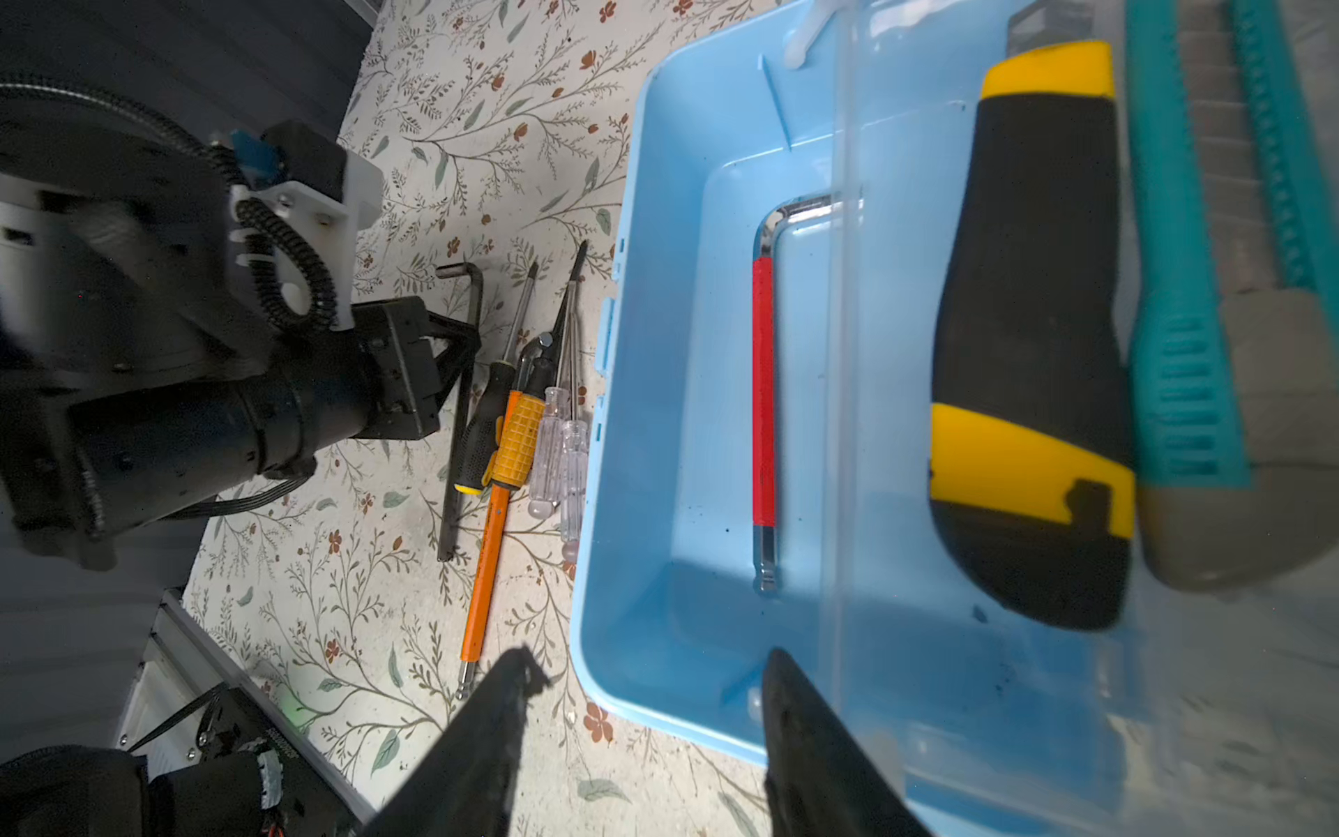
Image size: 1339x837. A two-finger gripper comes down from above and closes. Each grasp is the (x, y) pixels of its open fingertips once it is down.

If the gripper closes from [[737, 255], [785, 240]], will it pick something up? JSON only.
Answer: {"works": false, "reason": "slips"}

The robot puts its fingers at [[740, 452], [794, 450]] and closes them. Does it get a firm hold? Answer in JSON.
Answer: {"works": true}

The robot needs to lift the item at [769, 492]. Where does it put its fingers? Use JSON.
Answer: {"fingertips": [[735, 391], [801, 384]]}

